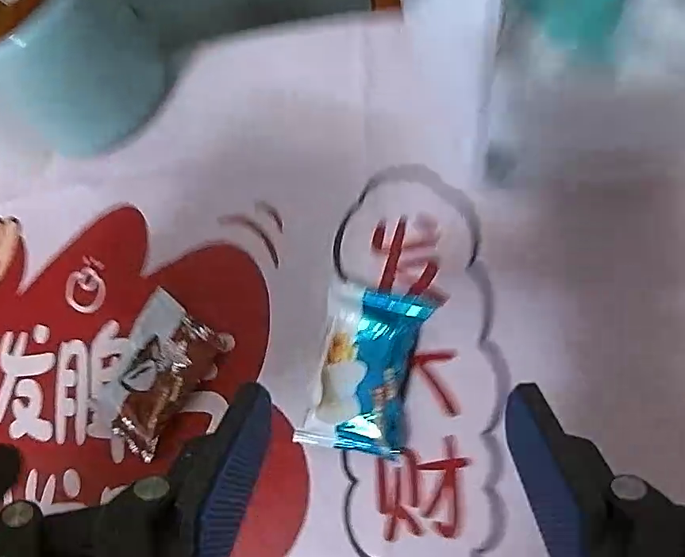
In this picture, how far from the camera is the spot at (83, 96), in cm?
~26.9cm.
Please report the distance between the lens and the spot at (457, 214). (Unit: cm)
~25.2cm.
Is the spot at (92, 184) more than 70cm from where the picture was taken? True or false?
False.
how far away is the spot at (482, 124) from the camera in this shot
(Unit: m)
~0.172m.
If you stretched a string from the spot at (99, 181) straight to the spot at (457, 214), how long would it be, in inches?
~9.6in.
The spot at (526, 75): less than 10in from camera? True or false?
True.
